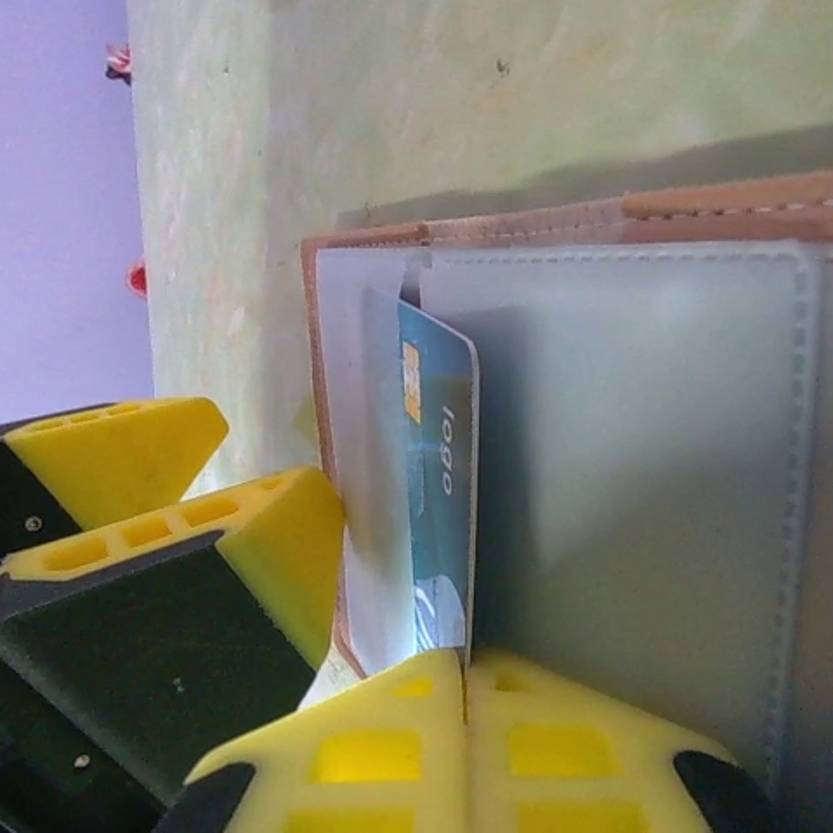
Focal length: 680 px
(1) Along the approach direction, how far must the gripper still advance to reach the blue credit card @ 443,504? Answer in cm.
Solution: It's 2.2 cm.
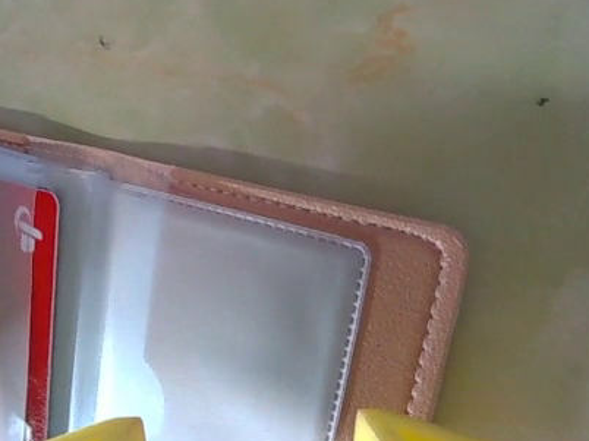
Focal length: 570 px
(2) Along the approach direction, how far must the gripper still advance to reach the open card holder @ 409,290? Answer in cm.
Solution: It's 1.8 cm.
